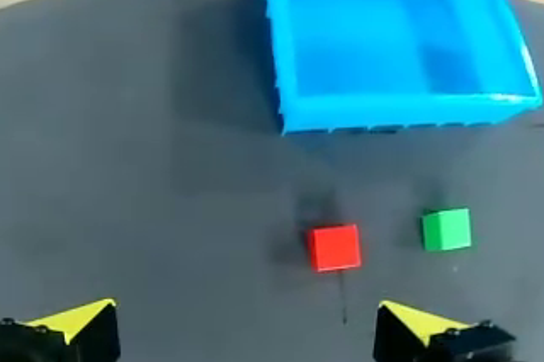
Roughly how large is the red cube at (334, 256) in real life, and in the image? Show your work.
True span: about 3.2 cm
Edges: (332, 227), (336, 273)
Span in pixels = sqrt((336 - 332)^2 + (273 - 227)^2) = 46 px
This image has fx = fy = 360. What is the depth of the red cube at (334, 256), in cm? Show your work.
Depth = focal length * true span / span in pixels = 360 * 3.2 / 46 = 25.0 cm
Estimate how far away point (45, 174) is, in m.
0.275
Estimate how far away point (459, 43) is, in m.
0.299
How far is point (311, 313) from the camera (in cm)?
25.5
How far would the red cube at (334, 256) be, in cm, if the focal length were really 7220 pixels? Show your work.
Depth = focal length * true span / span in pixels = 7220 * 3.2 / 46 = 502.3 cm
